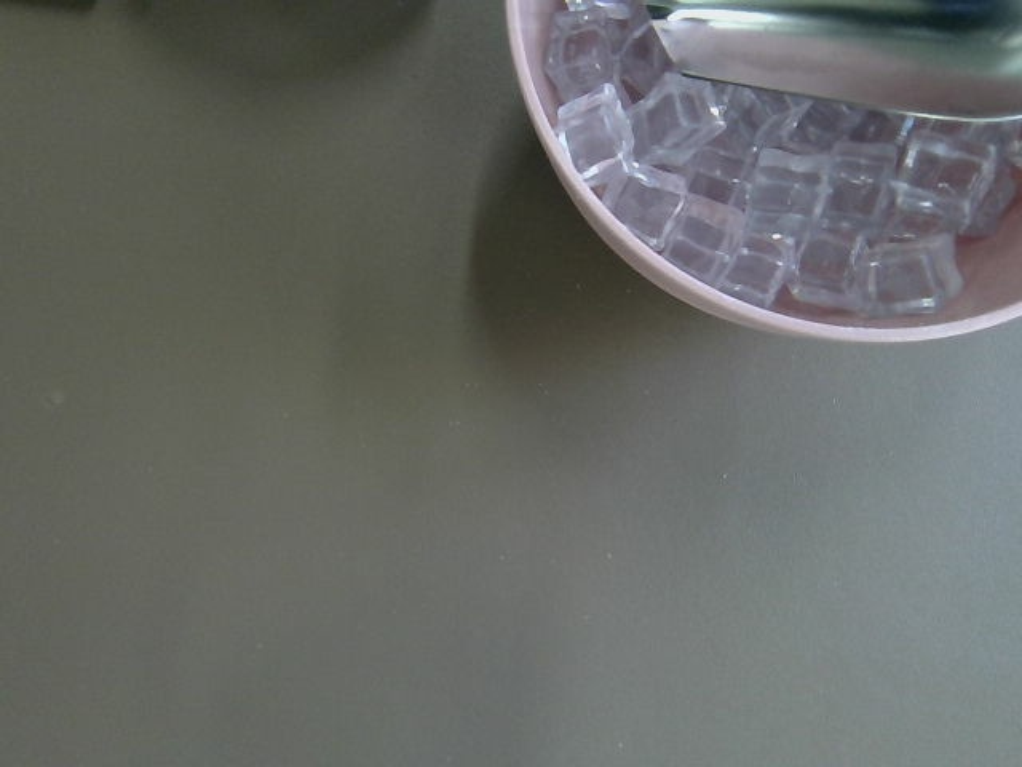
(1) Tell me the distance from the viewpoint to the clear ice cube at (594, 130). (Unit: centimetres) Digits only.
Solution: 24.5
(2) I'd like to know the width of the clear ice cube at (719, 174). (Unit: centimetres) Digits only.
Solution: 2.1
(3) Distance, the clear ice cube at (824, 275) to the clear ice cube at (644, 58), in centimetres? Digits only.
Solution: 9.6
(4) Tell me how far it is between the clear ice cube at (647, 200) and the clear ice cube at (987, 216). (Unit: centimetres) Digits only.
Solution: 11.0
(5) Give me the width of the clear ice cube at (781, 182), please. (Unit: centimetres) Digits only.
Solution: 2.5
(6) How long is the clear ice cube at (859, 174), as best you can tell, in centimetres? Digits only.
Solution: 2.7
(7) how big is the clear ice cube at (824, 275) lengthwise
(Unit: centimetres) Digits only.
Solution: 2.6
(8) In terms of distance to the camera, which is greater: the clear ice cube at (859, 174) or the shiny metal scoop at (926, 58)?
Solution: clear ice cube
